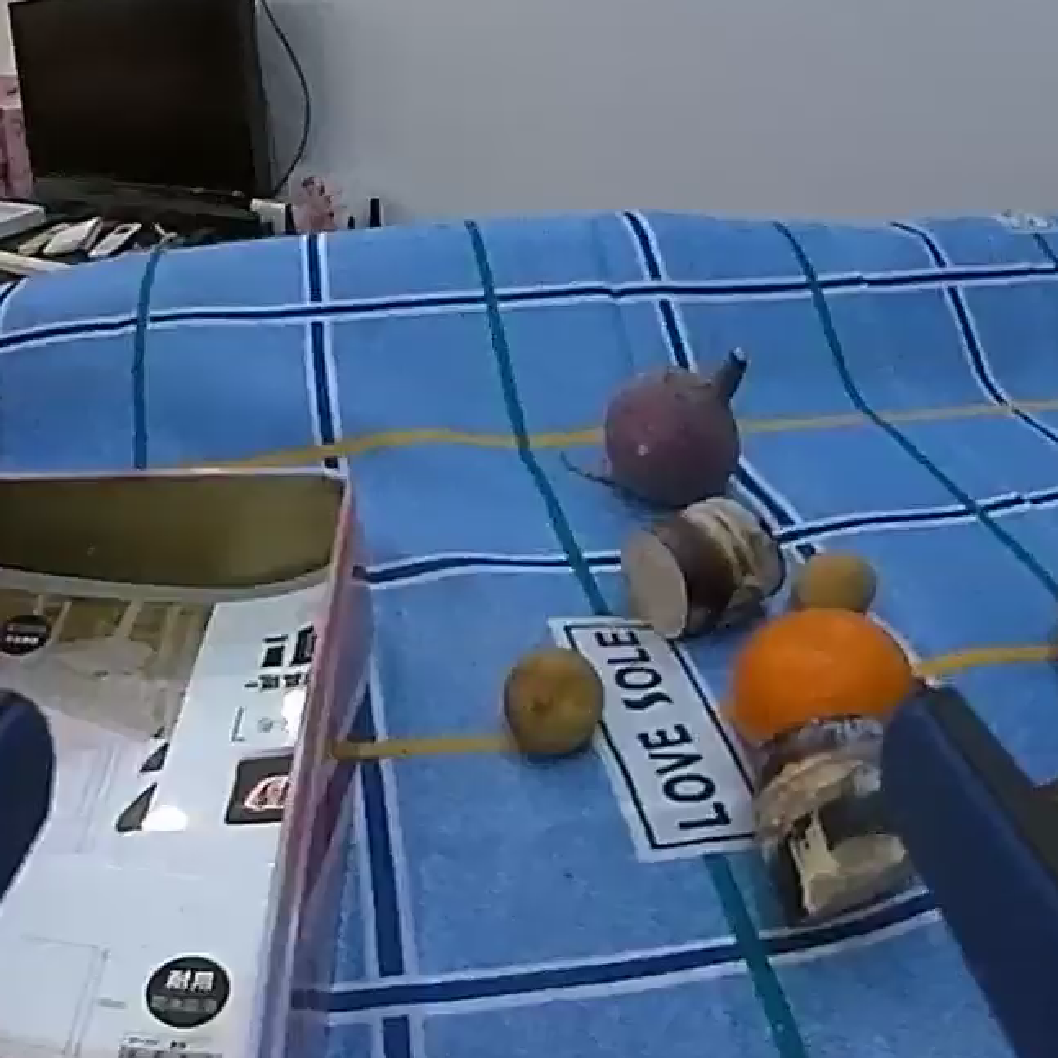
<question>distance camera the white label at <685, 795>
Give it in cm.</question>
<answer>I'd say 23.2 centimeters.</answer>
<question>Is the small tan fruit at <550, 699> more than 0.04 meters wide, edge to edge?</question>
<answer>No</answer>
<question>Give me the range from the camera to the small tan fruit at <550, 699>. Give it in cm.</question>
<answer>The small tan fruit at <550, 699> sits about 24.3 centimeters away.</answer>
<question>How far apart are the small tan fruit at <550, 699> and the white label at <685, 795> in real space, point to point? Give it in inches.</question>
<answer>Roughly 1.7 inches in a straight line.</answer>
